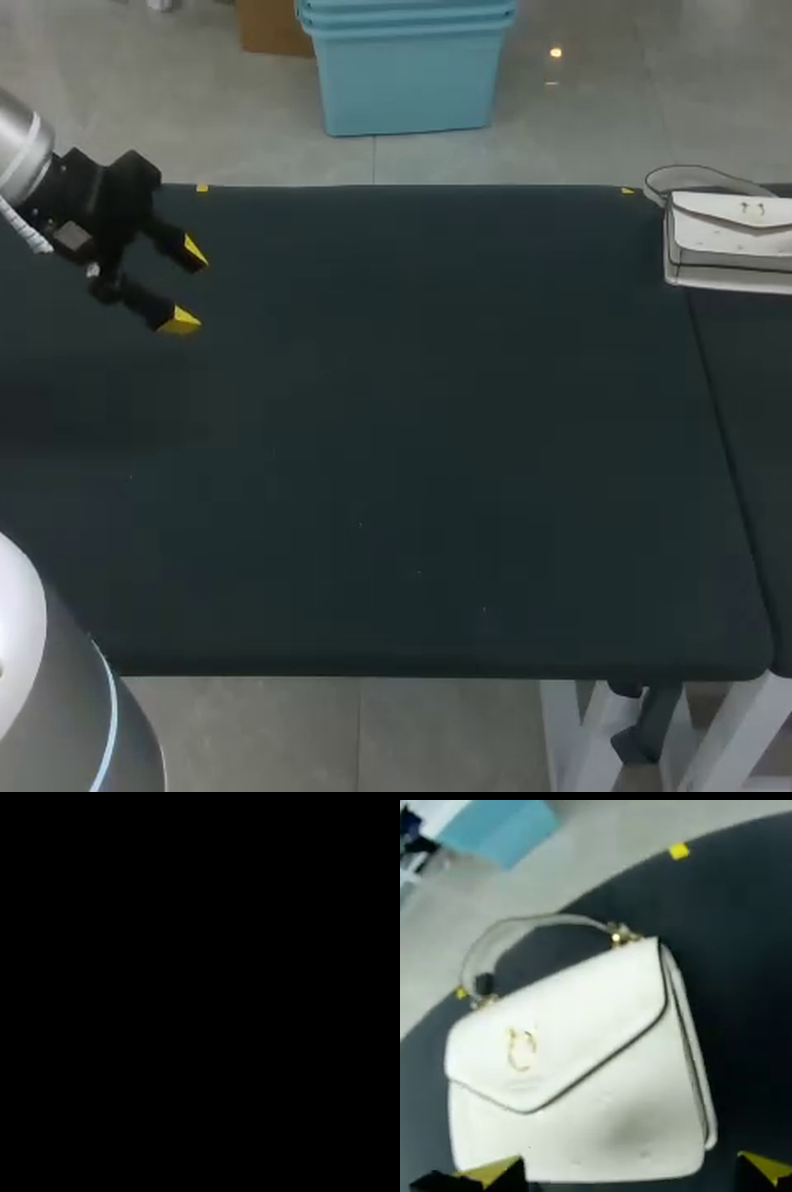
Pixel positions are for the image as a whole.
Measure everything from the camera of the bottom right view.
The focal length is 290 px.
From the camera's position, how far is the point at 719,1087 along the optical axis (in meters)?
0.170

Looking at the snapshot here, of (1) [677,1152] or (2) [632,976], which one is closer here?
(1) [677,1152]

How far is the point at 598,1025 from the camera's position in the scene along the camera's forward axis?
157 mm

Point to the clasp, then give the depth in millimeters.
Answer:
[518, 1045], 182 millimeters

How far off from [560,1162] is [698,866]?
0.236 metres

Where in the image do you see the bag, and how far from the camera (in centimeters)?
[577,1066], 15.6 centimeters

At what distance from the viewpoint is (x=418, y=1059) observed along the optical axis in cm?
35.3

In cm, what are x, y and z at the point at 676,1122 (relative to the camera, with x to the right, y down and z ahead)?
(3.8, 5.9, 12.4)

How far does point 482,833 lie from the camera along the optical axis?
1.282 metres

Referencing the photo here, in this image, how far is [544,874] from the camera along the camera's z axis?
1378 mm

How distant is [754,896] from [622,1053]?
0.497ft

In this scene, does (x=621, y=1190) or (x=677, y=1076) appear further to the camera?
(x=621, y=1190)

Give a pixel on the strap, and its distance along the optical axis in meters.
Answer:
[537,921], 0.277 meters

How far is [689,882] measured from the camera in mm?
212

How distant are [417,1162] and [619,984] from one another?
42.3 centimetres

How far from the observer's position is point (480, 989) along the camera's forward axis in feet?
0.993

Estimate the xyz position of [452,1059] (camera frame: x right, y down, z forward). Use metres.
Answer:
(-0.118, 0.047, 0.214)

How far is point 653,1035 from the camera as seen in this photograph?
14.2 cm

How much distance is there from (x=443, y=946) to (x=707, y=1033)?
1967mm

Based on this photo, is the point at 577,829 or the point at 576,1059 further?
the point at 577,829
